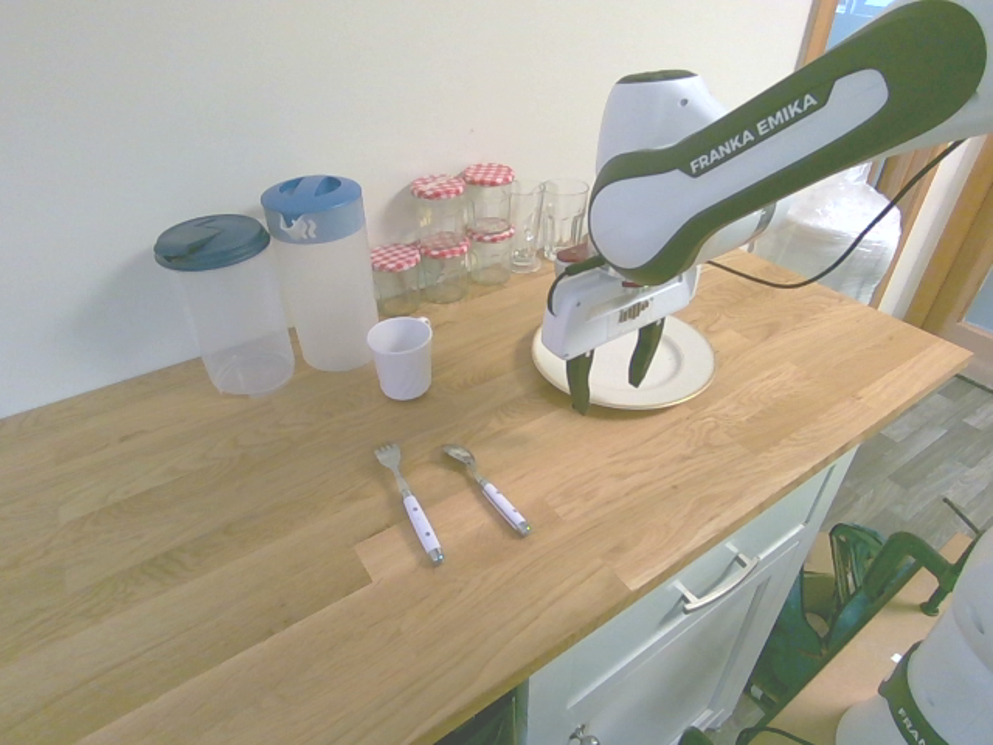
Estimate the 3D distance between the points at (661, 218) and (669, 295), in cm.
25.5
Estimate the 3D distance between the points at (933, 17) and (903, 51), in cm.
1.7
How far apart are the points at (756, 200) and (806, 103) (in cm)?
5.9
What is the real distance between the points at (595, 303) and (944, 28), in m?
0.343
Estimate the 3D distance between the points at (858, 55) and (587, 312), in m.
0.318
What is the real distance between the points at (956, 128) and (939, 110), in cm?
2.3
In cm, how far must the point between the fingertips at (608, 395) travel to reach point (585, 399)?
5.4
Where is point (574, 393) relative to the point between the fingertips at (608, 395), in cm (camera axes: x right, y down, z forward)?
-4.5, -0.3, -3.4
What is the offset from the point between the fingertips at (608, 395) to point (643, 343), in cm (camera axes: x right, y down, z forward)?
3.5, -6.0, -2.1
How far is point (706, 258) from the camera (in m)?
0.459
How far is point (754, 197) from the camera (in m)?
0.375
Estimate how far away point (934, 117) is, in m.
0.308
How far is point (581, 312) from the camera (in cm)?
58.9
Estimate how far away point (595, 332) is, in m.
0.617
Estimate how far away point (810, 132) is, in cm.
34.1
